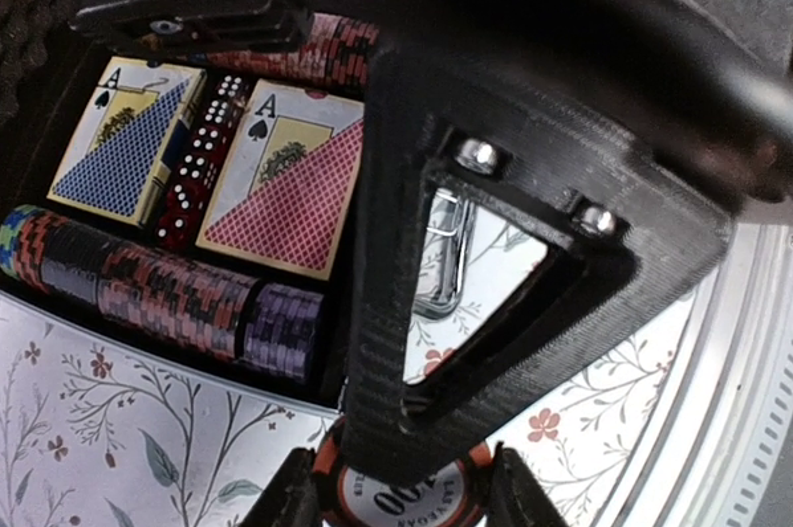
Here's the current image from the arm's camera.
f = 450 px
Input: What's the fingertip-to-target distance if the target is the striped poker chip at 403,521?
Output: 0.5 in
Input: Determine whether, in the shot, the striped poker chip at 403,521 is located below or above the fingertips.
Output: below
